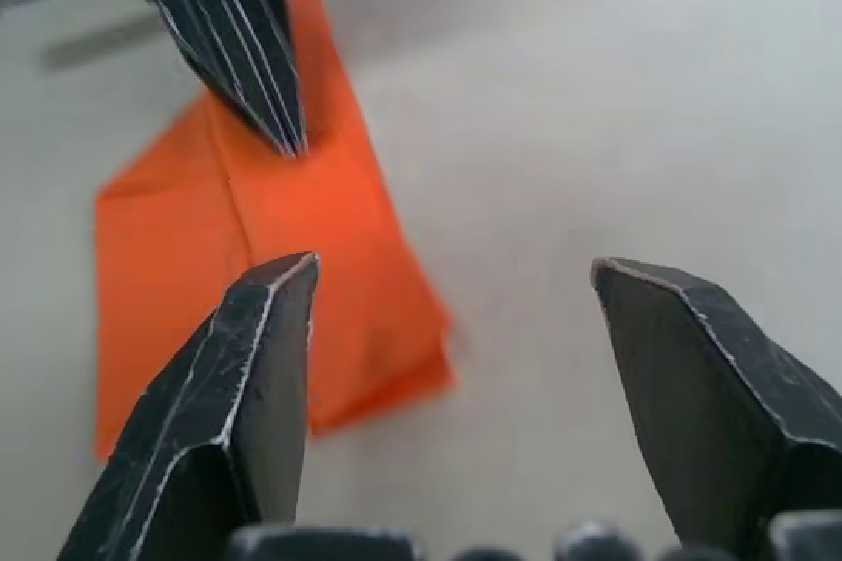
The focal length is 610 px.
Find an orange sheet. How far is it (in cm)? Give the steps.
Location: (208, 205)
Edge pixels: (99, 296), (383, 183)
Size in pixels = sqrt((383 - 99)^2 + (296 - 183)^2) = 306 px
True size ≈ 7.2 cm
Distance = focal length * true size / size in pixels = 610 * 7.2 / 306 = 14.4 cm
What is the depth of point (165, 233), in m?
0.148
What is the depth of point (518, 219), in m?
0.147
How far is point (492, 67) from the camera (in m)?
0.174
